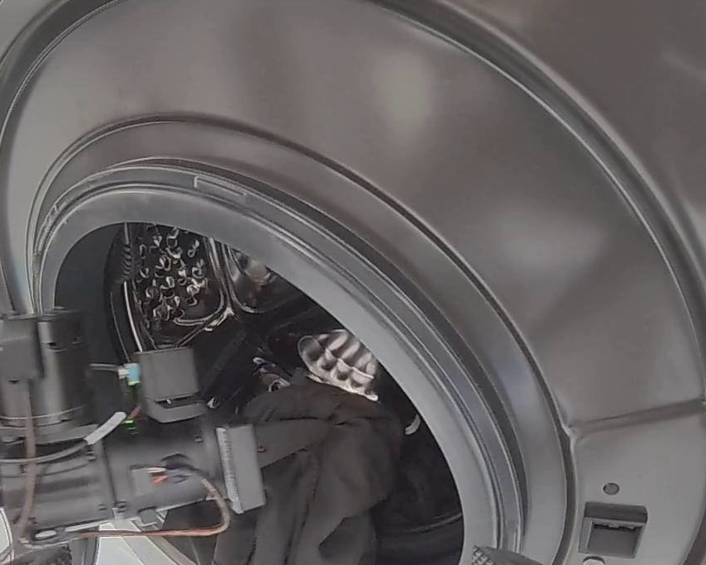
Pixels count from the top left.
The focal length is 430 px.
front-most of the spot at pixel <38, 172>, the spot at pixel <608, 331> - The spot at pixel <608, 331>
the spot at pixel <321, 165> depth value - 12.2 cm
the spot at pixel <545, 101> depth estimate - 8.7 cm
the spot at pixel <163, 35> range from camera - 11.8 cm
3D dist the spot at pixel <68, 112> to the spot at pixel <608, 331> - 20.9 cm
